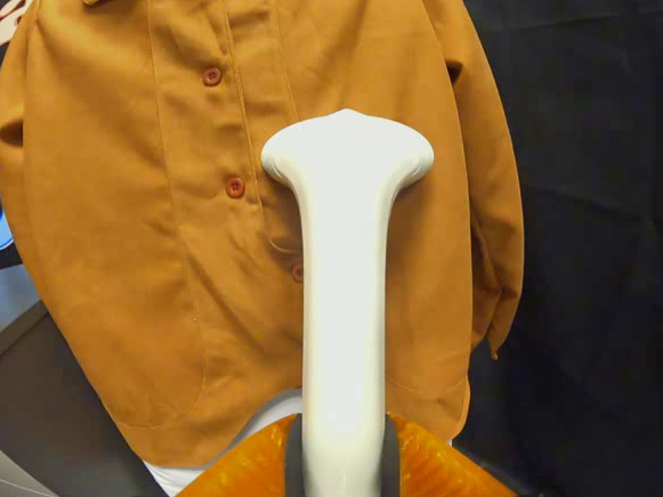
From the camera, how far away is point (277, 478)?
0.089 m

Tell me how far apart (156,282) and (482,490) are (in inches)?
10.56

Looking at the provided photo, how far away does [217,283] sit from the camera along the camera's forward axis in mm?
269

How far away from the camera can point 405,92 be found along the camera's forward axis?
0.264 meters

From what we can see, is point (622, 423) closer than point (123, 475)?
No

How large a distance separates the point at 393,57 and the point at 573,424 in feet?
2.570

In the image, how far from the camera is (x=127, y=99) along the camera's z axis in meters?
0.241

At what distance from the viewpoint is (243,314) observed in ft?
0.894

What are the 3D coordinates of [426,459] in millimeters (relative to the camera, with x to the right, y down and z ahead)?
(29, 75, 96)

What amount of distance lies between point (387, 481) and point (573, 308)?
65.0 centimetres

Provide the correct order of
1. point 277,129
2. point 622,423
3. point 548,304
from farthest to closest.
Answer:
point 548,304 > point 622,423 > point 277,129

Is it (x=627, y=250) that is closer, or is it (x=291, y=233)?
(x=291, y=233)

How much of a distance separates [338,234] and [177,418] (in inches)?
10.00

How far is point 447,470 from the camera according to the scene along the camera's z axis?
0.289 ft

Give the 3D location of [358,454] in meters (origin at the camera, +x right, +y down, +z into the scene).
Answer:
(0.009, 0.080, 0.108)

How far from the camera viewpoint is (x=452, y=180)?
0.271m

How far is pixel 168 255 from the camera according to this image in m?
0.268

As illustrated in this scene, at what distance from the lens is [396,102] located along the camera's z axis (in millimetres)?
264

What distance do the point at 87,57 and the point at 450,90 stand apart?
309 mm

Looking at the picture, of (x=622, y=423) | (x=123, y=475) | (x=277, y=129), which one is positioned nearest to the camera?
(x=277, y=129)

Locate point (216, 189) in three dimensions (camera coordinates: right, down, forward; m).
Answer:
(-0.084, -0.050, 0.262)

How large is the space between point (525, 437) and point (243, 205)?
33.94 inches

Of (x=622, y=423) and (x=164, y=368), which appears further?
(x=622, y=423)
